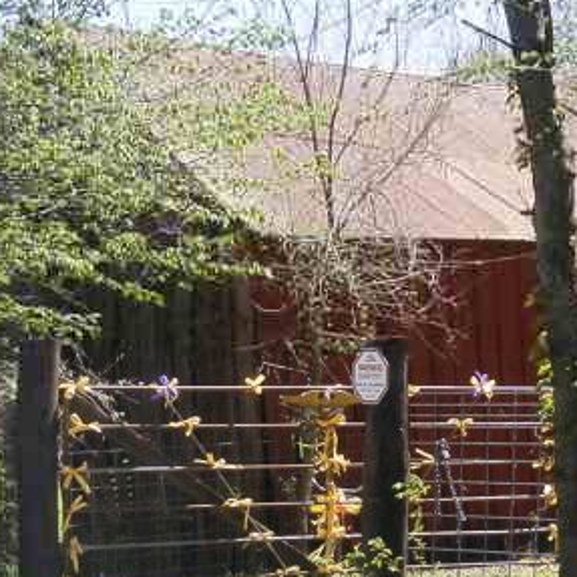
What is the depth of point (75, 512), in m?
14.836
